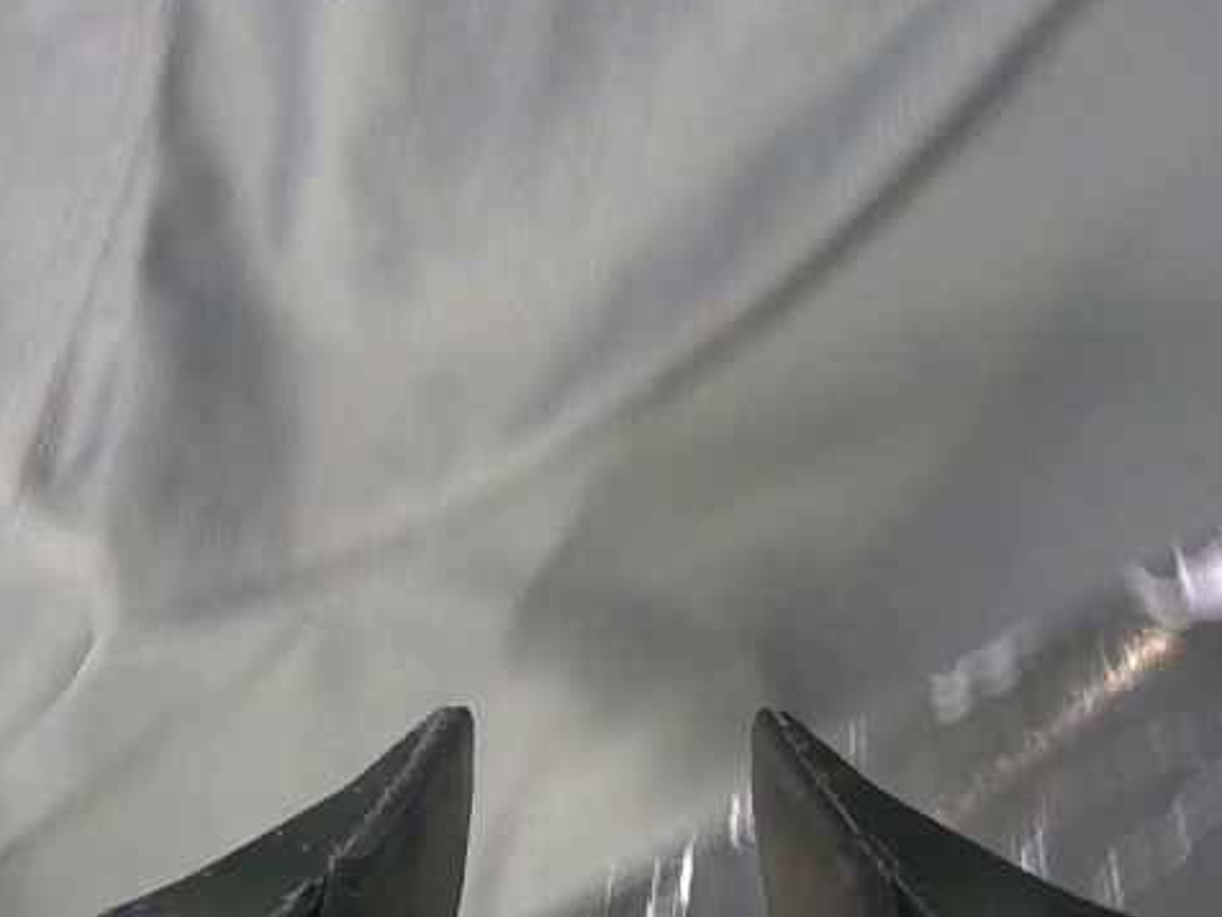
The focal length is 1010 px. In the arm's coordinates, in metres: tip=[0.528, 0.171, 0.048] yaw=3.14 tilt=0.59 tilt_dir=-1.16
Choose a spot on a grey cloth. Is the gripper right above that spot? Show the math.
Grey cloth: pixel (306, 358)
Where the gripper would land: (657, 653)
Gap right in the picture ≈ -0.063 m
Gap up in the picture ≈ 0.050 m
Picture right, in the arm's axes = (cos(yaw), sin(yaw)) = (cos(3.14), sin(3.14)) = (-1.000, 0.002)
Picture up, in the arm's axes = (-sin(yaw), cos(yaw)) = (-0.002, -1.000)
Move = gap right × picture right + gap up × picture up = -0.063 × (-1.000, 0.002) + 0.050 × (-0.002, -1.000) = (0.063, -0.050) m
New position = tip + move = (0.528, 0.171) + (0.063, -0.050) = (0.591, 0.121) m
Distance to move = √(0.063² + (-0.050)²) = 0.080 m
Lined up (within 0.02 m)? 0.080 ≥ 0.02, so no
